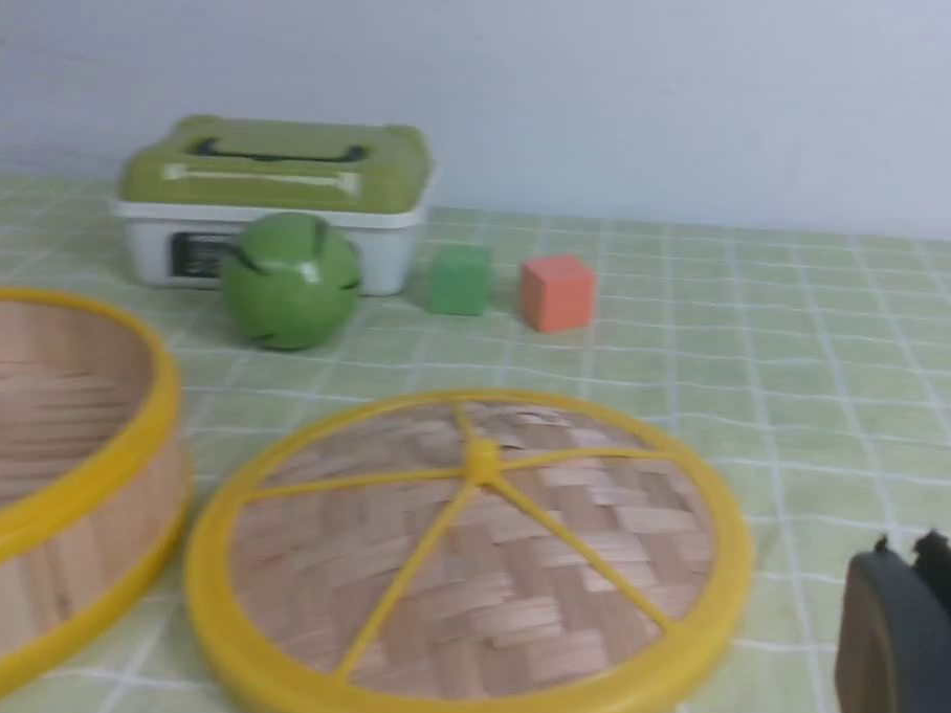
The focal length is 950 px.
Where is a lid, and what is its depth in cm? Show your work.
Location: (235, 163)
Endpoints: (133, 156), (429, 171)
Size in pixels = √((429 - 133)² + (171 - 156)²) = 296 px
Real size ≈ 18.7 cm
Distance = focal length × real size / size in pixels = 950 × 18.7 / 296 = 60.0 cm
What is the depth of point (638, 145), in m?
0.76
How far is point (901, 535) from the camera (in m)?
0.42
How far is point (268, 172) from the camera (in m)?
0.59
